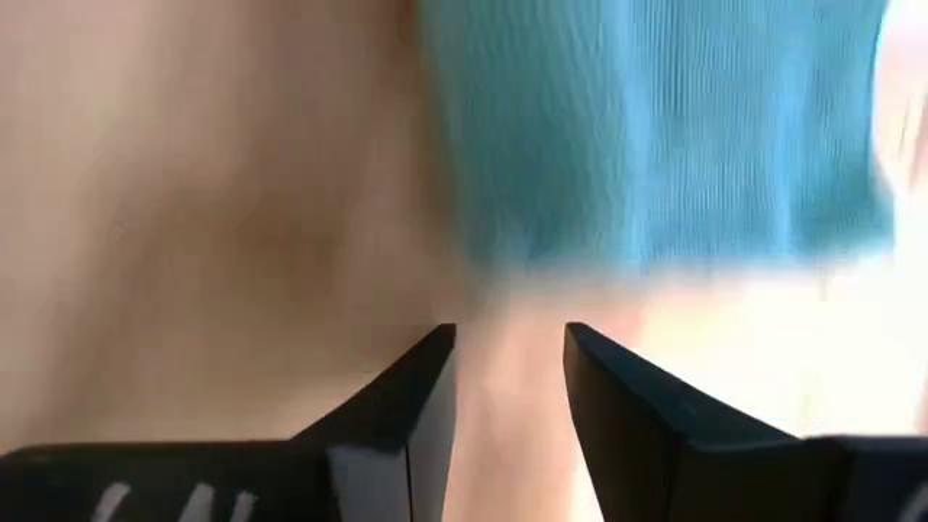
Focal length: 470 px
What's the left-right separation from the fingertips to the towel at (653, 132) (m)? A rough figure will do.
right by 0.04 m
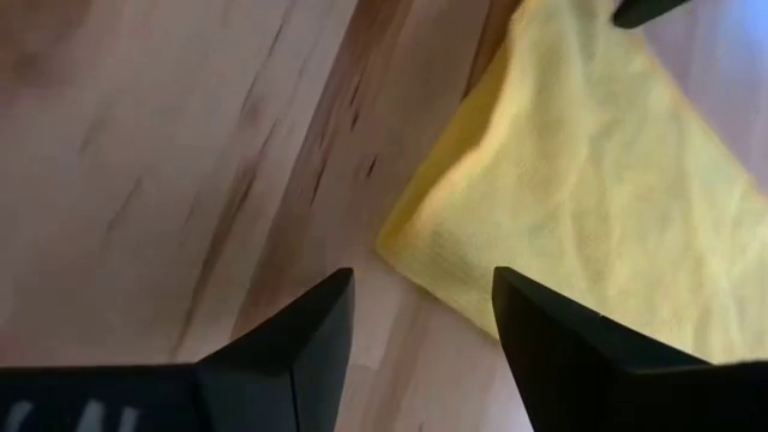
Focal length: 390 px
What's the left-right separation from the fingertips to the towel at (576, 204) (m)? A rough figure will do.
right by 0.07 m
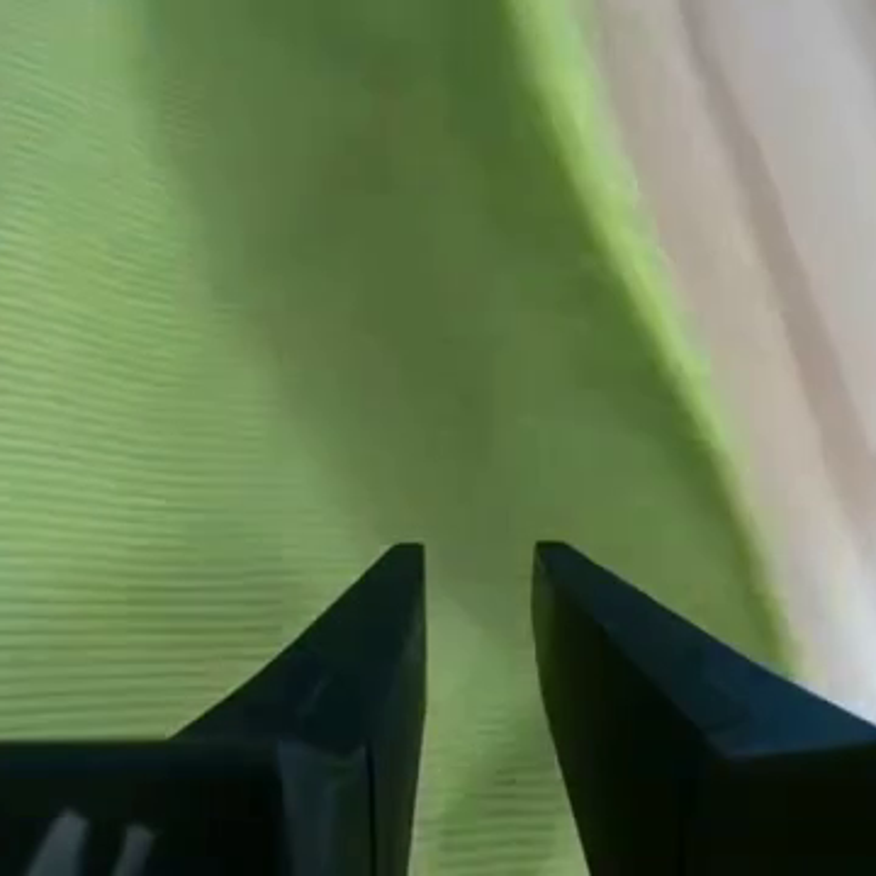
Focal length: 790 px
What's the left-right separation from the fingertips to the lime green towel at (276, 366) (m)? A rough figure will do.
left by 0.04 m
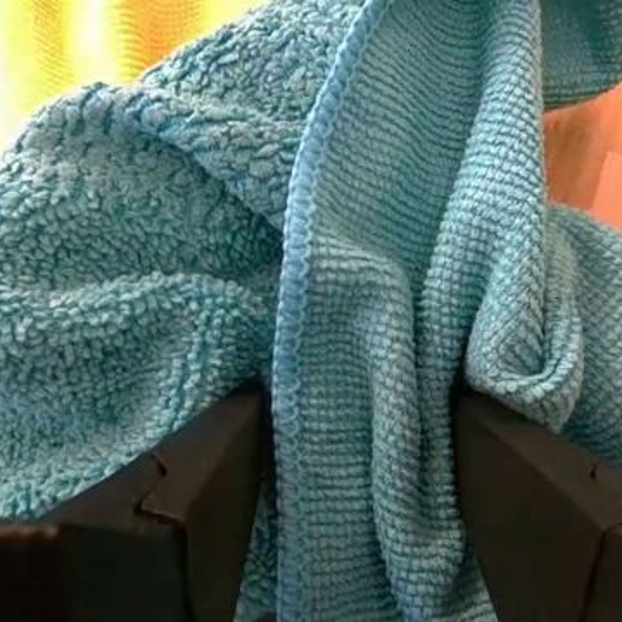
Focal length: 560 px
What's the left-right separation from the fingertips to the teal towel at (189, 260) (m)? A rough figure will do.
left by 0.03 m
